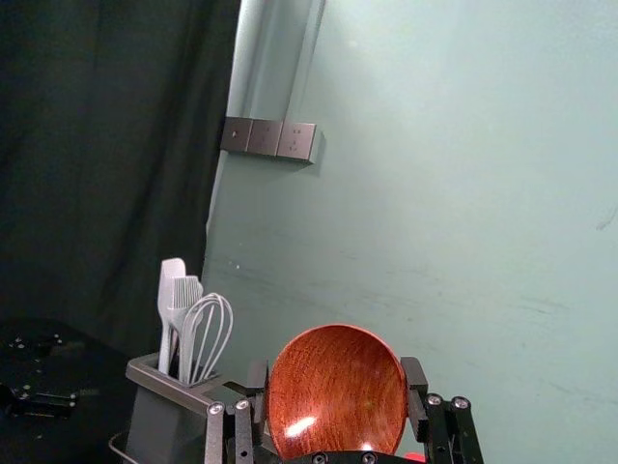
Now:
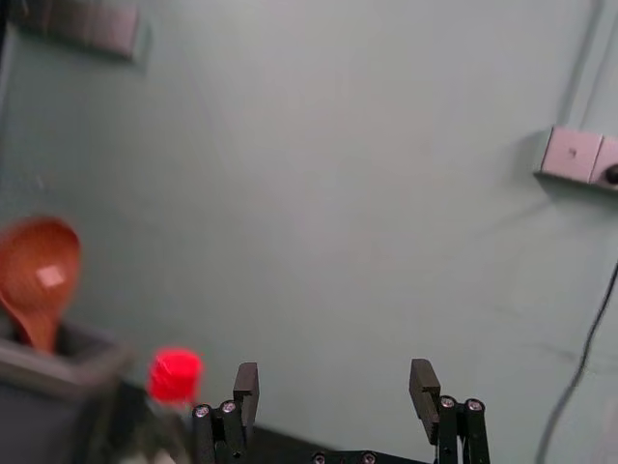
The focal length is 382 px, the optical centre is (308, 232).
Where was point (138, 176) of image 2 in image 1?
[316, 259]
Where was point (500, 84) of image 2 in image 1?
out of view
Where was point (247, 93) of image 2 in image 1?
[411, 179]
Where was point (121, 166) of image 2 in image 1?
[301, 251]
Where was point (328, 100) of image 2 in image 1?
[493, 178]
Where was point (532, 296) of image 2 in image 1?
out of view
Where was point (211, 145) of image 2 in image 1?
[380, 229]
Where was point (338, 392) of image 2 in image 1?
out of view
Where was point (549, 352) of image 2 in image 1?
out of view
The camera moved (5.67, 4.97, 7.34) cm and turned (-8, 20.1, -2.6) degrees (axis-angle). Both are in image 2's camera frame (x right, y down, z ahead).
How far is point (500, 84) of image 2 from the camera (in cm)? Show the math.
Match in image 1: out of view, so can't triangulate
Depth by eye ≈ 70.7 cm
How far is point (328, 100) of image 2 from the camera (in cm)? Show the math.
Match in image 1: (493, 178)
Lens distortion: small
Corrected for the turn = (493, 178) rotated by (8, -20.1, 2.6) degrees = (352, 135)
Disparity in y = 135 − 100 = 35 px
Pixels from centre = 135 − 232 = -97 px
Depth = (focal length × move down − pixels from centre × move ahead) / disparity = (382 × 4.97 − (-97) × 7.34) / 35 = (1898.54 − (-711.98)) / 35 = 2610.52 / 35 = 74.6 cm
